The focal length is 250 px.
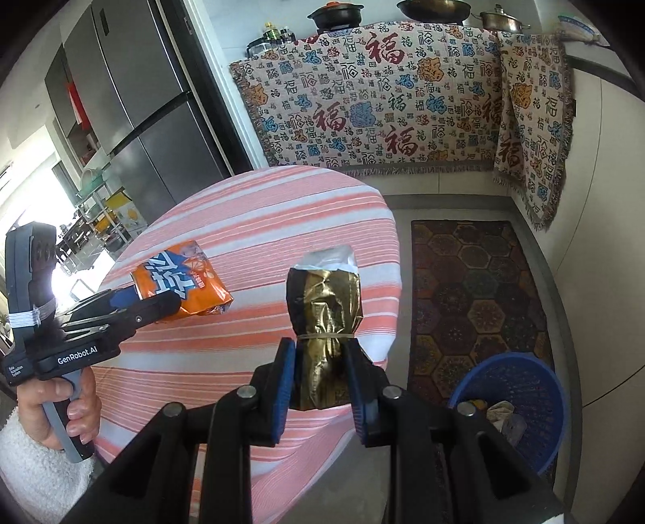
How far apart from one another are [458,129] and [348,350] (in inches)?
34.39

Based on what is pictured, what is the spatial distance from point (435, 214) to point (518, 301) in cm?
49.7

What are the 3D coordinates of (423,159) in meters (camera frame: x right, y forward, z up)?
(0.377, 0.749, 0.422)

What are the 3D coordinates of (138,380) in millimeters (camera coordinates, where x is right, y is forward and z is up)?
(-222, 229, -127)

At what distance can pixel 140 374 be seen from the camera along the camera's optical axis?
0.235 m

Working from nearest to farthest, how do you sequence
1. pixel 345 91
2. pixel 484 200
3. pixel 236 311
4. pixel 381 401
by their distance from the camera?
pixel 381 401 < pixel 236 311 < pixel 345 91 < pixel 484 200

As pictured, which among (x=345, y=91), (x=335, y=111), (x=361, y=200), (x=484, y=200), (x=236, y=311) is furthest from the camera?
(x=484, y=200)

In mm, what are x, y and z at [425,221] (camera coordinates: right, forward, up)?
(436, 914, 230)

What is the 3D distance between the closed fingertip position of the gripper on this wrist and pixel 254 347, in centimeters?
11.8

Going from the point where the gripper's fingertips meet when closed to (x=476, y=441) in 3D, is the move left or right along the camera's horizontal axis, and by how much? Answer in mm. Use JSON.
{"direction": "right", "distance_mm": 42}

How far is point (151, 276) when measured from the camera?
150 millimetres

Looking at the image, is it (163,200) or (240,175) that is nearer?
(240,175)

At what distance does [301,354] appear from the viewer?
0.101 meters

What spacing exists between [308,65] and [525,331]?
1036 mm

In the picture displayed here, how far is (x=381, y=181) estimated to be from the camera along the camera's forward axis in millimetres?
877

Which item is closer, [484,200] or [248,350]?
[248,350]

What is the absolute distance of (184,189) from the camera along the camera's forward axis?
1011mm

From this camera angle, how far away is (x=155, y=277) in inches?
5.94

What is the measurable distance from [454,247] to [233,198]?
739mm

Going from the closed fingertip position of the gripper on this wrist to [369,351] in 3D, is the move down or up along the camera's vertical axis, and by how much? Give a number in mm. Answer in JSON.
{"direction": "down", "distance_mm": 24}

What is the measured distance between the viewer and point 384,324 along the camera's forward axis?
208mm

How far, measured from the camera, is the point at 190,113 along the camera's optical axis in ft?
2.303

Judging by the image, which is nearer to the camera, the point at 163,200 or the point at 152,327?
the point at 152,327

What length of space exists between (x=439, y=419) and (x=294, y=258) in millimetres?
253

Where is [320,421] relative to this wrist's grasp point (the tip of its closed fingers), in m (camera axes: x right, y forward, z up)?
(0.001, 0.036, -0.071)

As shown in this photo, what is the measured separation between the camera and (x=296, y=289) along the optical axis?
113 millimetres

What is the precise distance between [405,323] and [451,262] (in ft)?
0.946
